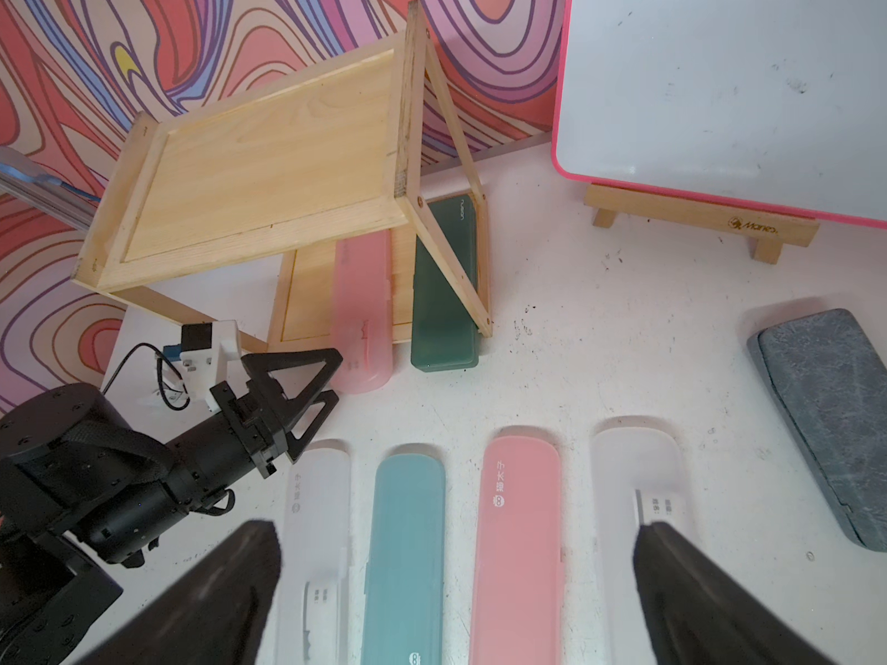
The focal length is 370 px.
how far the pink case at (x=519, y=583) from gripper fingers
Give it in m. No need to be exact.
0.28
